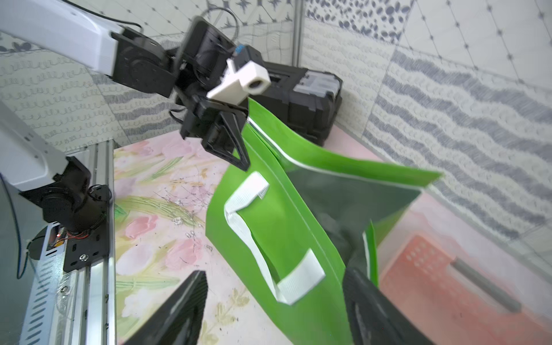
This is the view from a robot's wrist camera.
<question>Given the gripper's current pointing direction, how far ahead of the fingertips is the green delivery bag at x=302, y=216?
A) 9 inches
B) 2 inches
C) 4 inches</question>
<answer>C</answer>
<question>Test item: indicate whether the green delivery bag is located left or right of the gripper.
A) left
B) right</question>
<answer>B</answer>
<question>The gripper tips — how far from the black toolbox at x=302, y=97?
A) 9 inches
B) 17 inches</question>
<answer>B</answer>
